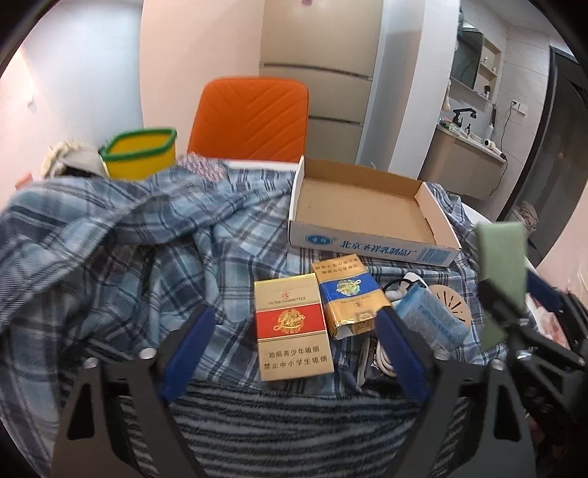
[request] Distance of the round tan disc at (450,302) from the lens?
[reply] 215 millimeters
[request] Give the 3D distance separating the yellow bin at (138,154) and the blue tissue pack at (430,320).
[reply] 434 millimeters
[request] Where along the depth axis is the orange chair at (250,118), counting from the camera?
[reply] 565 millimeters
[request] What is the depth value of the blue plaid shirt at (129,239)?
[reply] 163 millimeters
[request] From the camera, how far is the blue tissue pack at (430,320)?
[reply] 170 millimeters
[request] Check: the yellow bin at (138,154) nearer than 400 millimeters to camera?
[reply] yes
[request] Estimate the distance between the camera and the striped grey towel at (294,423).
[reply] 108 millimeters
